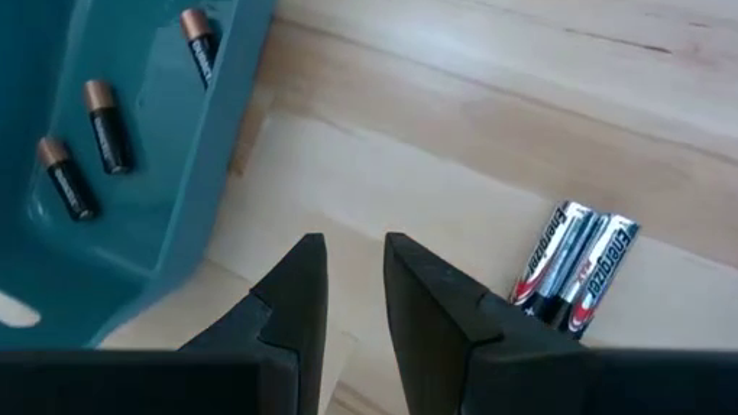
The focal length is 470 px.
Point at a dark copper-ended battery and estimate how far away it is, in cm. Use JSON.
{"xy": [196, 26], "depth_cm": 22.4}
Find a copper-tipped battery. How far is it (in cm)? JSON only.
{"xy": [64, 172], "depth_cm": 24.9}
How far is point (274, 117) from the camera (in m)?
0.23
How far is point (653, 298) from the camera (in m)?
0.17
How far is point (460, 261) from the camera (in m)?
0.20
